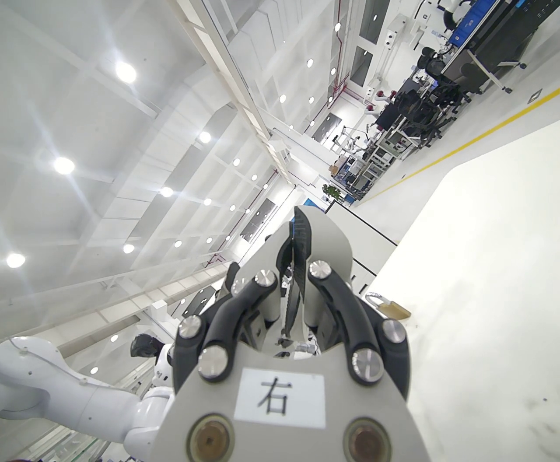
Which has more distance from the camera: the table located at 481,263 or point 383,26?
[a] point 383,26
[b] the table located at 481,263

a

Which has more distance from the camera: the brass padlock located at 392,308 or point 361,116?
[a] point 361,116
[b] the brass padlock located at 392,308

a

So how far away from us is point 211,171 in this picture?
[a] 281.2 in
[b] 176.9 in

b

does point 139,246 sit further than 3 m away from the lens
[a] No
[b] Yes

b

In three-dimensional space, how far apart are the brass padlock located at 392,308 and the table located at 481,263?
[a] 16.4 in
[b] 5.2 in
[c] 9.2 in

b

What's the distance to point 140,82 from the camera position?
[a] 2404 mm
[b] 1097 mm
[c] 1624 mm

a

